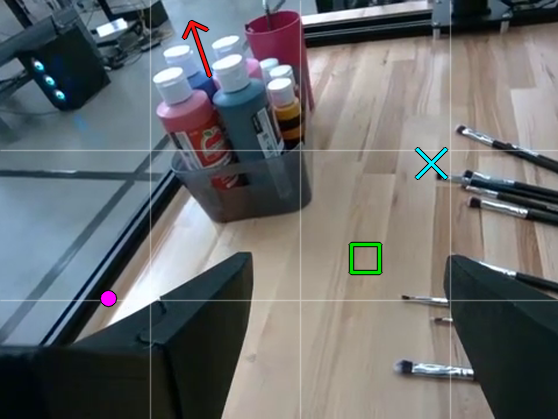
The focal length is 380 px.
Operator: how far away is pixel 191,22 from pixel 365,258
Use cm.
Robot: 452 centimeters
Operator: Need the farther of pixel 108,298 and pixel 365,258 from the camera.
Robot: pixel 108,298
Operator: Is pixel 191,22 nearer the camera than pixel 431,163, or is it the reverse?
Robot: pixel 431,163
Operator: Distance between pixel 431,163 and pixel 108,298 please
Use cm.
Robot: 38 centimeters
